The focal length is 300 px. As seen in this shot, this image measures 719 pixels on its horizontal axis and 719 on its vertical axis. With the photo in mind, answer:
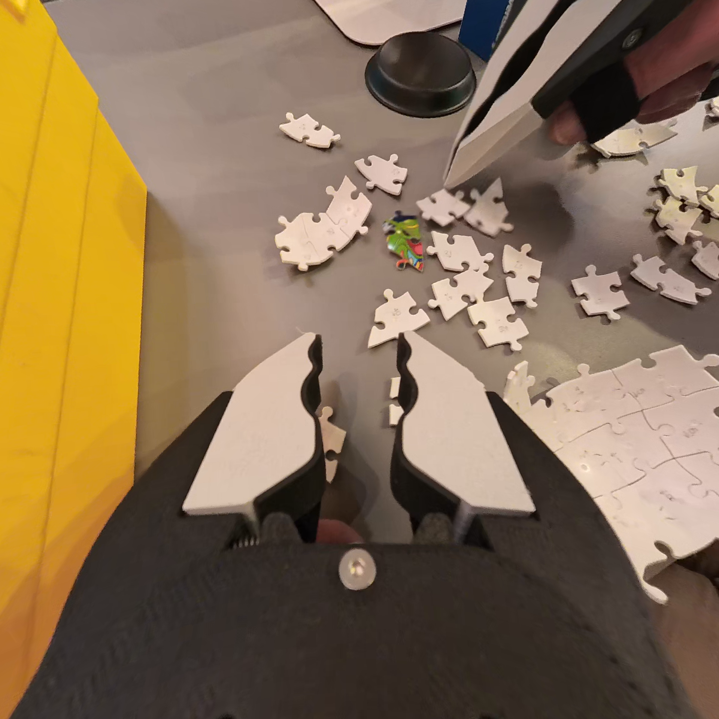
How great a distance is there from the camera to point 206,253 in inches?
7.50

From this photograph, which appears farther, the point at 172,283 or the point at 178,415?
the point at 172,283

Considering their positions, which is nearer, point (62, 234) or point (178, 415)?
point (62, 234)

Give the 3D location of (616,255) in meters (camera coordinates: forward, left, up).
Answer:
(0.199, -0.169, 0.069)

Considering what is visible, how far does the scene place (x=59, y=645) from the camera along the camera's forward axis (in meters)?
0.044

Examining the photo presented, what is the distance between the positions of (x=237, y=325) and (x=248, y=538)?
5.29 inches

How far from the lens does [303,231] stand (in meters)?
0.194

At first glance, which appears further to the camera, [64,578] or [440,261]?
[440,261]

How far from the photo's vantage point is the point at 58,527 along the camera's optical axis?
101mm

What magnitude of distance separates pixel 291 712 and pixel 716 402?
7.92 inches

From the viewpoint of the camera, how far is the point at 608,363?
175 mm

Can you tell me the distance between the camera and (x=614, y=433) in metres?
0.157

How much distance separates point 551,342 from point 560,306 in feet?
0.083

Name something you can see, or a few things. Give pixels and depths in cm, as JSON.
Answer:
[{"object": "partly built ball shell", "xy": [642, 446], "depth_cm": 15.2}, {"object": "yellow box", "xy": [58, 311], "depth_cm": 11.2}, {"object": "grey table", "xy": [218, 129], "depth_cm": 22.4}]

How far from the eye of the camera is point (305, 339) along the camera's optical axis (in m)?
0.117

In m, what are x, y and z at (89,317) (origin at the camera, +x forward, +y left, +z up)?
(0.129, 0.115, 0.018)

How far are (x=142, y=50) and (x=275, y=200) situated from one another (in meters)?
0.196

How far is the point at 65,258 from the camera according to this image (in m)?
0.119
